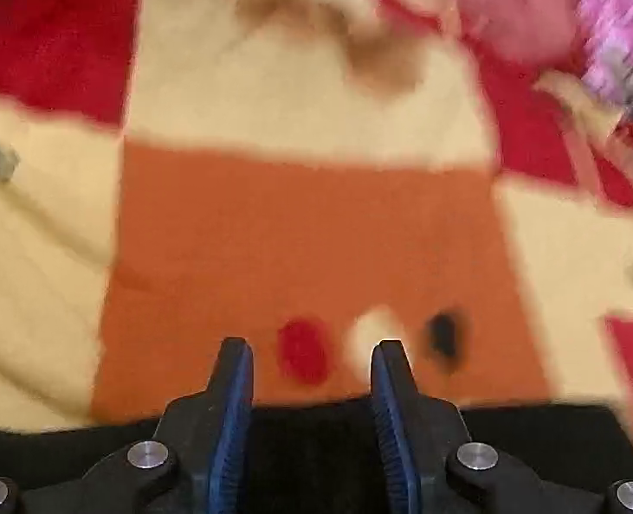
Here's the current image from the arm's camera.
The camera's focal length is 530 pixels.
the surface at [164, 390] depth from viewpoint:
18.0 centimeters.
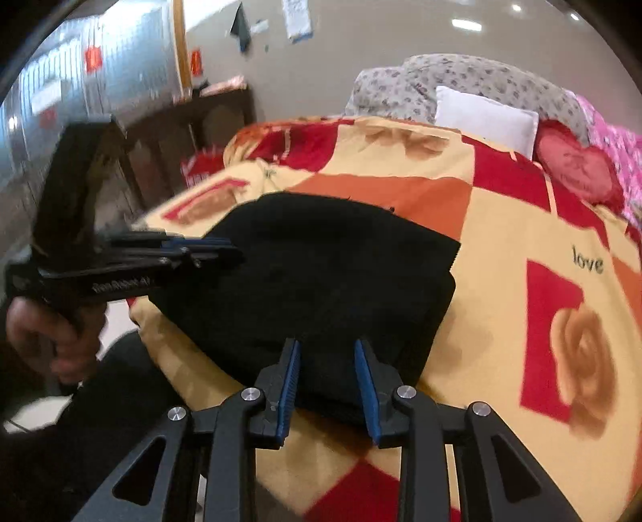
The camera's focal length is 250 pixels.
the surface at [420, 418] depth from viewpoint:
6.2 centimeters.
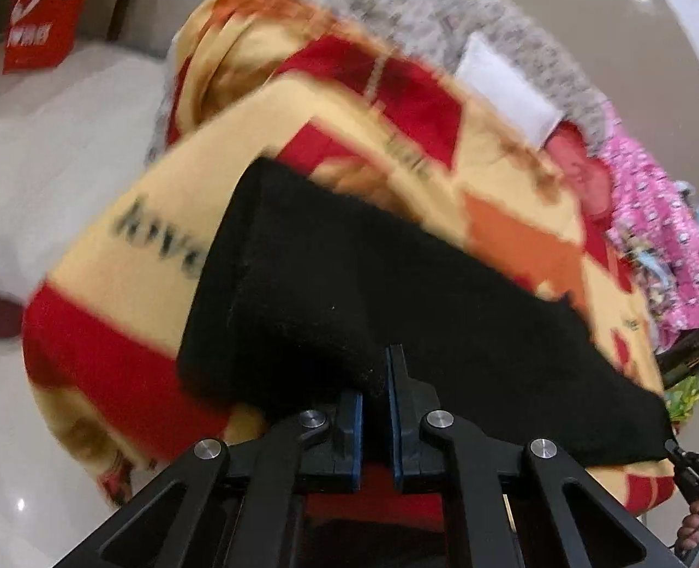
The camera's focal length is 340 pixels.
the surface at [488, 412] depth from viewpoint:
16.6 centimeters.
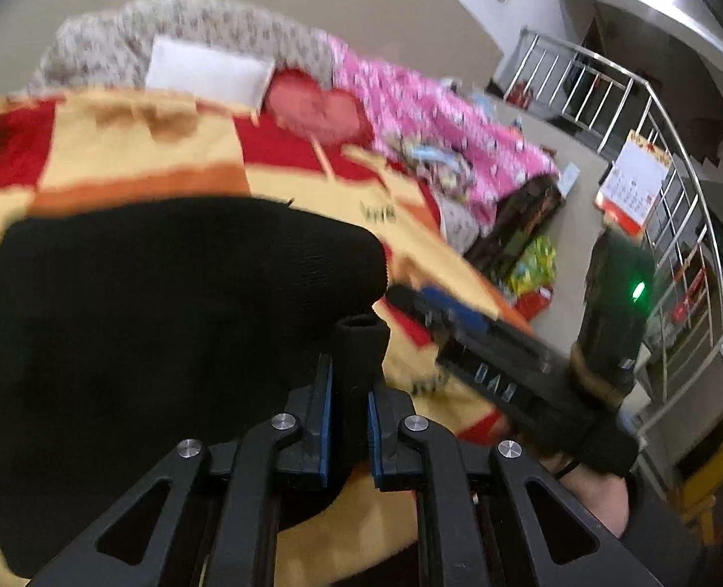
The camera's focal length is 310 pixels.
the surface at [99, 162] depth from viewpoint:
21.1 centimeters.
